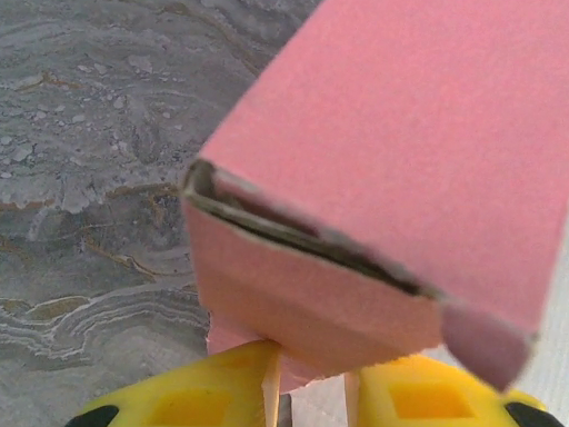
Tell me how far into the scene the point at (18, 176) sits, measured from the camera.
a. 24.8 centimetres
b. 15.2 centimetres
b
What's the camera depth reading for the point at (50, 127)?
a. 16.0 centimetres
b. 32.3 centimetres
a
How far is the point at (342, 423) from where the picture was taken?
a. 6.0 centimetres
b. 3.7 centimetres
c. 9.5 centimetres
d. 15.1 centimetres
d
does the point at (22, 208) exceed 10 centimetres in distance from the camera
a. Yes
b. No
a
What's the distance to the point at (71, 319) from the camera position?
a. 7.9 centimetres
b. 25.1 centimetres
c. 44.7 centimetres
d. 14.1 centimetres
d
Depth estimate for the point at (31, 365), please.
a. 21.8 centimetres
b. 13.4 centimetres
b
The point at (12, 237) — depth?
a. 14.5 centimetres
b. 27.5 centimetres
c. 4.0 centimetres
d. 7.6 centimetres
a
